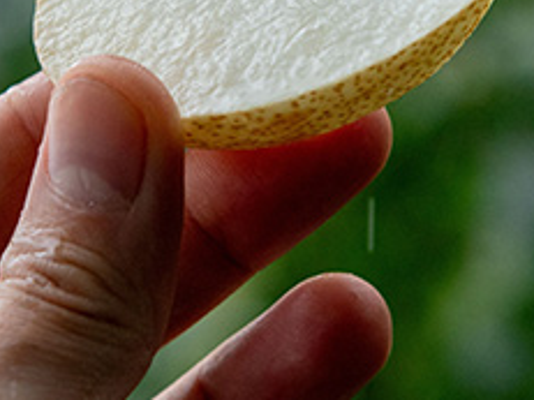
(1) Which is farther out, the point at 373,15 or the point at 292,181?
Solution: The point at 292,181
(2) Give me the range from the camera to the fruit wedge.
Solution: 0.288 metres
(3) Calculate the distance from the point at 292,181 to the fruit wedge at 262,35.
Solution: 0.063 metres
(4) What distance is the point at 278,54 from the camera at?
Solution: 0.282 metres
(5) For this image, determine the depth of the point at 112,172.
Solution: 0.255 metres
